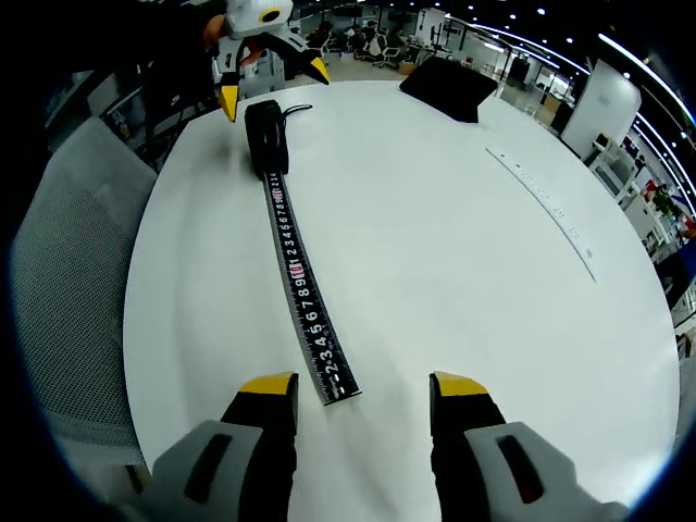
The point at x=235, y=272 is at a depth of 18.8 centimetres.
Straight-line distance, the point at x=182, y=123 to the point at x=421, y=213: 117.7 centimetres.
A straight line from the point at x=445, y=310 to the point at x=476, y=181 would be 20.7 centimetres long.
